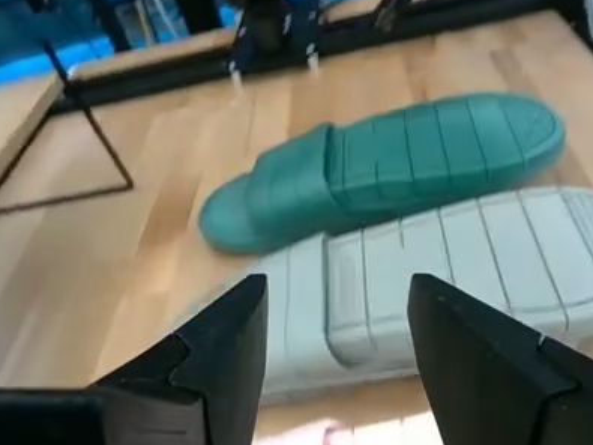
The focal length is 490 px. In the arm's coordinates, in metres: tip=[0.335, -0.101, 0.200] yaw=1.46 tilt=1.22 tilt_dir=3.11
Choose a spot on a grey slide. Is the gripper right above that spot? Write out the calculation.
Grey slide: at (476, 272)
Going straight down, the gripper lands: below the picture
Error right in the picture ≈ 0.072 m
Error up in the picture ≈ 0.128 m
Picture right, in the arm's axes = (cos(yaw), sin(yaw)) = (cos(1.46), sin(1.46)) = (0.111, 0.994)
Picture up, in the arm's axes = (-sin(yaw), cos(yaw)) = (-0.994, 0.111)
Move = error right * picture right + error up * picture up = 0.072 * (0.111, 0.994) + 0.128 * (-0.994, 0.111) = (-0.119, 0.086) m
Target = tip + move = (0.335, -0.101) + (-0.119, 0.086) = (0.216, -0.015) m
Length of the move = sqrt((-0.119)^2 + 0.086^2) = 0.147 m
Lined up (within 0.02 m)? 0.147 >= 0.02, so no
